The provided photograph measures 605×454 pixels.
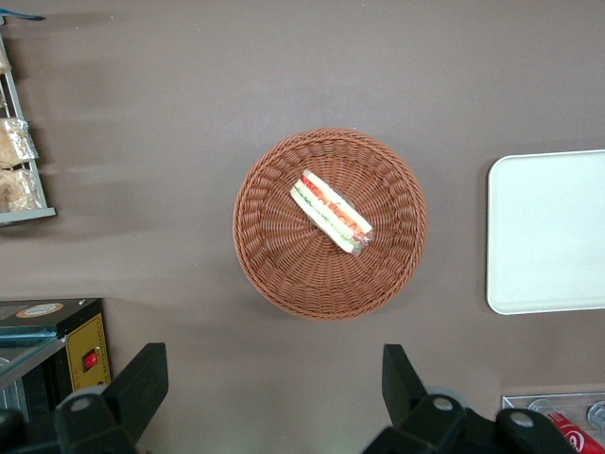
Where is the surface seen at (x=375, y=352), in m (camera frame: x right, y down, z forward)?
(0.124, 0.211, 0.641)

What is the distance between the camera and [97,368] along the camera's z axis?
602 millimetres

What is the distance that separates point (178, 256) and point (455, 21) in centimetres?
57.7

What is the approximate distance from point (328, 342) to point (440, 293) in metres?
0.21

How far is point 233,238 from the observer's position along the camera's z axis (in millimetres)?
556

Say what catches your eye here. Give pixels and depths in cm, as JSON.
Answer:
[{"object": "sandwich", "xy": [331, 212], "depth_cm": 50.5}, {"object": "cream tray", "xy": [548, 232], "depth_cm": 60.2}, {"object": "round reddish-brown wicker basket", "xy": [273, 255], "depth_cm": 60.3}]

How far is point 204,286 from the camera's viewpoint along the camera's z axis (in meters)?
0.63

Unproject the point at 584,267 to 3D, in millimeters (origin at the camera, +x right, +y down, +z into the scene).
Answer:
(468, 59, 610)

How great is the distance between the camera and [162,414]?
0.66 m

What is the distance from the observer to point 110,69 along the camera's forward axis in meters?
0.57

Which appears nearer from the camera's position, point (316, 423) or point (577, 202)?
point (577, 202)

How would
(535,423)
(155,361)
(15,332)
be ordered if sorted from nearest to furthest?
(535,423)
(155,361)
(15,332)

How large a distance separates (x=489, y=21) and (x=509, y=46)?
1.99 inches

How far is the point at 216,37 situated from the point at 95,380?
22.82 inches

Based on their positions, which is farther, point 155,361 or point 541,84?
point 541,84

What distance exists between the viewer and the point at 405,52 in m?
0.56

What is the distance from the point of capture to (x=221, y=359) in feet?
2.12

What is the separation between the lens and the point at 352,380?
0.65m
